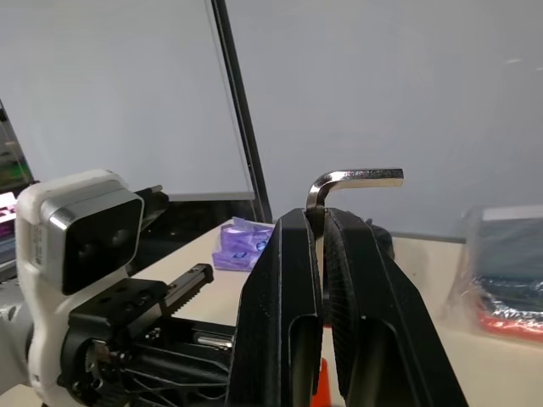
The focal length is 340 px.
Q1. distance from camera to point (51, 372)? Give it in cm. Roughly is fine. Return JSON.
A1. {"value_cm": 14}

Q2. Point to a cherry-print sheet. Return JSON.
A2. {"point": null}

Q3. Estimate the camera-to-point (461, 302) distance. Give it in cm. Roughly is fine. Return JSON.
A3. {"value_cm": 43}

